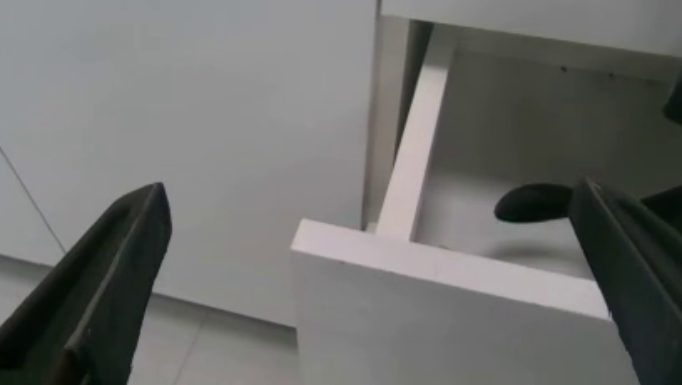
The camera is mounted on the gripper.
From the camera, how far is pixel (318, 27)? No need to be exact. It's about 339 mm away.
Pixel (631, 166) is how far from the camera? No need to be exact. Looks like 482 mm.
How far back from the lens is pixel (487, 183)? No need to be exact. Depth: 462 mm.
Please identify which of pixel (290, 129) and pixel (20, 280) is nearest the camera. Pixel (290, 129) is the nearer one.
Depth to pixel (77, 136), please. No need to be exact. Somewhere near 459 mm.
